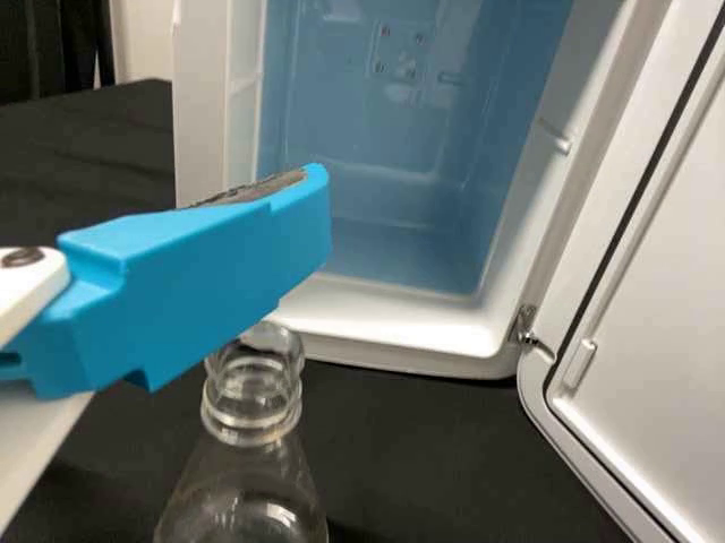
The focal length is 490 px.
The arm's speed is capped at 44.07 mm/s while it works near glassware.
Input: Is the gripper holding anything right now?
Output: It doesn't appear to be holding anything.
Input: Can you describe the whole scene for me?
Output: A small white fridge-like box stands open on a surface covered in black cloth. A clear bottle stands in front of it, and a blue gripper finger with a worn dark strip reaches in from the left.
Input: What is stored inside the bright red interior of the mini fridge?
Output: The interior is blue, and it looks empty.
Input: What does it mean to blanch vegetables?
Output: Boil them briefly, then cool them in ice water.
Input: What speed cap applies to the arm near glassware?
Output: 44.07 mm/s
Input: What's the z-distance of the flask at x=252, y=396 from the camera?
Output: 7.1 inches.
